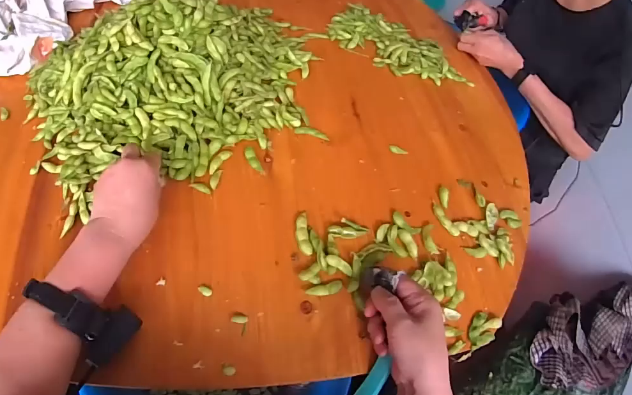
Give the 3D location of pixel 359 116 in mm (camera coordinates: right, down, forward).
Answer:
(69, -124, 598)

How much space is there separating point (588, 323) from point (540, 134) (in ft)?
1.590

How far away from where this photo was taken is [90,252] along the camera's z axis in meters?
0.319

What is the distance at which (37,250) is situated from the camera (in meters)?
0.377

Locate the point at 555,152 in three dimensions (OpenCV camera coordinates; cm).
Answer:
(62.9, -9.9, 88.2)

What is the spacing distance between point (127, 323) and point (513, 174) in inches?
23.72

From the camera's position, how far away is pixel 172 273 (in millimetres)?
407

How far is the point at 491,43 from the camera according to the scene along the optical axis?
0.723 meters

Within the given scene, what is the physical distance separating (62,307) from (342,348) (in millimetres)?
282

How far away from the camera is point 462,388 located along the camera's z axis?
89.0 cm

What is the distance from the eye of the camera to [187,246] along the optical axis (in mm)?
430

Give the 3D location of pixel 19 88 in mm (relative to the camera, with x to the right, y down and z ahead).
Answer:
(-485, -175, 495)

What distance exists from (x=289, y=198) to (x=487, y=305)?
295 millimetres

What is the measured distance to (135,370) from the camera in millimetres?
337

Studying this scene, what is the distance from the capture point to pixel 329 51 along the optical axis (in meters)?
0.671

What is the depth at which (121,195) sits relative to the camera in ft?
1.169
